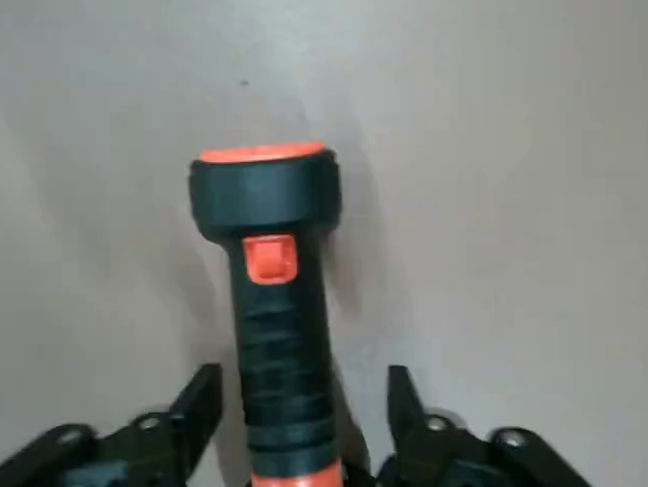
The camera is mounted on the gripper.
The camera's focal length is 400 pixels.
[request] Estimate how far from the lens pixel (318,175) is. Answer in inches. Round it.
[reply] 5 in
[request] Please verify whether the lens is less than 15 in from pixel (137,82).
[reply] Yes
[request] From the camera, how far is pixel (210,99) (inches)? Round it.
[reply] 7 in
[request] How far into the scene is pixel (145,334), counting from the camera (inches)? Round it.
[reply] 7 in
[request] what depth is pixel (621,148) at
Answer in inches. Round it.
[reply] 7 in
[request] How far from the camera would you say pixel (435,44) is (inches)? Round it.
[reply] 7 in
[request] Let me know the depth of pixel (137,112). Answer in inches. Round it.
[reply] 7 in
[request] If you measured straight from pixel (137,112) to pixel (435,44) with a ruler, what would you get (inches)? Round it.
[reply] 5 in
